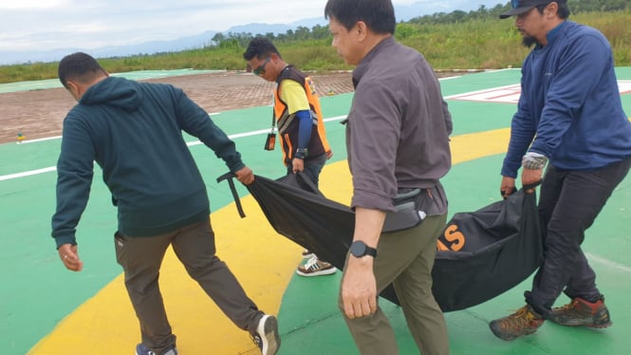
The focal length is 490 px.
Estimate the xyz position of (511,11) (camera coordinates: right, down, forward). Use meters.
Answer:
(0.95, -0.80, 2.39)

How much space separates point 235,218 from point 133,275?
2.20 metres

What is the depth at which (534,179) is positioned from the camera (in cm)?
236

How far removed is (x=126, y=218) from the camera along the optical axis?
240 cm

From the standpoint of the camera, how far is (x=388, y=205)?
1605 millimetres

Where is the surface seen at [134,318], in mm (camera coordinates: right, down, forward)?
(-1167, 907, 3178)

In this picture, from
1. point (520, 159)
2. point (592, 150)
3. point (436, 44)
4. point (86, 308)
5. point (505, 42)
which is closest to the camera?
point (592, 150)

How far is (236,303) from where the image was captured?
2588 millimetres

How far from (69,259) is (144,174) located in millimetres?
503

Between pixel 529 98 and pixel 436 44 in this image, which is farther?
pixel 436 44

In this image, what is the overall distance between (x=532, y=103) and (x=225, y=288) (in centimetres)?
188

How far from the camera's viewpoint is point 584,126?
2.32m

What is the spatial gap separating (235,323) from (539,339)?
164 cm

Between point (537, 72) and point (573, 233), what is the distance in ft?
2.68

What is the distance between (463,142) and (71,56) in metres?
5.72

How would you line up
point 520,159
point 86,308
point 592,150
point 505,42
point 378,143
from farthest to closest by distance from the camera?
point 505,42 > point 86,308 > point 520,159 > point 592,150 > point 378,143

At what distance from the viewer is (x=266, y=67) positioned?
3432mm

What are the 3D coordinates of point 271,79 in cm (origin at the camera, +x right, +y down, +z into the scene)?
(-31, -70, 350)

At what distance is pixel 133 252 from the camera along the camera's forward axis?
8.16 ft

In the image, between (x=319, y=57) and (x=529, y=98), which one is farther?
(x=319, y=57)

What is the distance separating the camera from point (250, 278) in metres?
3.57

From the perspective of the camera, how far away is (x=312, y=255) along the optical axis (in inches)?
146

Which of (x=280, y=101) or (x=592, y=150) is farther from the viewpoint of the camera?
(x=280, y=101)
